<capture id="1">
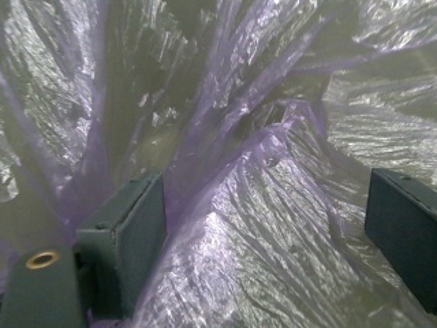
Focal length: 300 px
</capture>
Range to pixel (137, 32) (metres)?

approximately 0.149 m

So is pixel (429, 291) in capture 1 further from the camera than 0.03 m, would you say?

yes

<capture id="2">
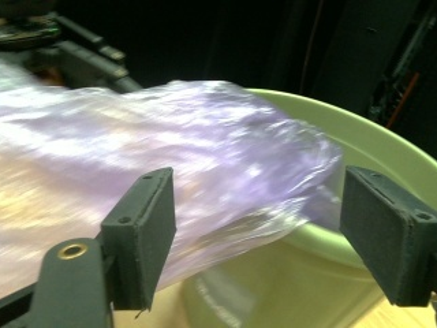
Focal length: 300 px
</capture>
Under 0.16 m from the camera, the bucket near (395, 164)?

no

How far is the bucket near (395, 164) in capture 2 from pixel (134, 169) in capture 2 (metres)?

approximately 0.248 m

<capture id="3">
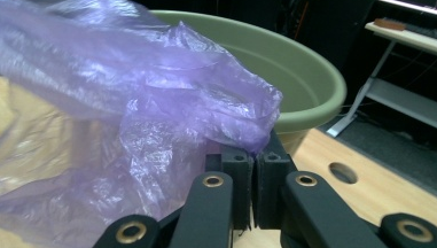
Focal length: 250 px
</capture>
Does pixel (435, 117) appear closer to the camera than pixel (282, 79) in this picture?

no

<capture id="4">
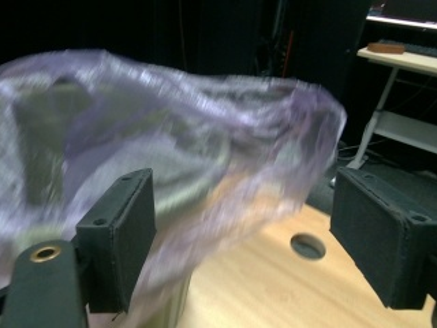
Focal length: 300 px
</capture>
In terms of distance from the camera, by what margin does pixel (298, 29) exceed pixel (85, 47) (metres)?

approximately 0.518 m

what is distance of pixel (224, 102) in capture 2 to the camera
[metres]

approximately 0.186 m

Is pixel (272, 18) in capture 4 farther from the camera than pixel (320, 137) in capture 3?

yes

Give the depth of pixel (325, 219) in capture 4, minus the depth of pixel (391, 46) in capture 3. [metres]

-1.068 m

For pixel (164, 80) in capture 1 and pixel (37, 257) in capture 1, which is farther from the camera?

pixel (164, 80) in capture 1

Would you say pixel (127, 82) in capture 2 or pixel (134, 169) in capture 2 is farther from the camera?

pixel (127, 82) in capture 2

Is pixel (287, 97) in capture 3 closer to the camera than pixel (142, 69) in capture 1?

no

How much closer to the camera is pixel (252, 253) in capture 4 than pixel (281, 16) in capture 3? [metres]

1.545 m

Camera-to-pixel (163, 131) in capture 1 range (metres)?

approximately 0.162 m

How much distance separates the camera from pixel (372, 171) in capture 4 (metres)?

approximately 1.880 m

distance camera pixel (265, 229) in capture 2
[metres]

approximately 0.142 m

